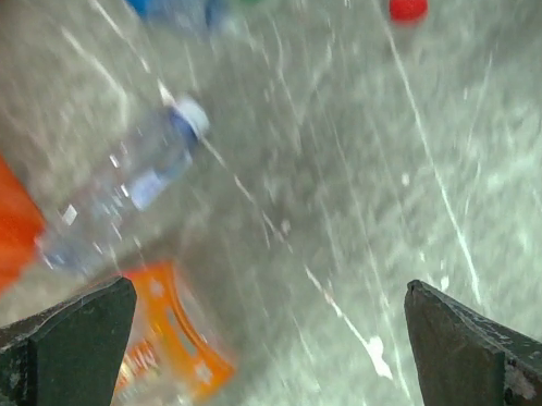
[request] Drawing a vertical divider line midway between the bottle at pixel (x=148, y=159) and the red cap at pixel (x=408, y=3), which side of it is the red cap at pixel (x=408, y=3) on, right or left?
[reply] right
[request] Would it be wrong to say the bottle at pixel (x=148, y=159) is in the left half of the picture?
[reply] no
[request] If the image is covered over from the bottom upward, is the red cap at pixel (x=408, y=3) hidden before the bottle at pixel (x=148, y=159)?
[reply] no
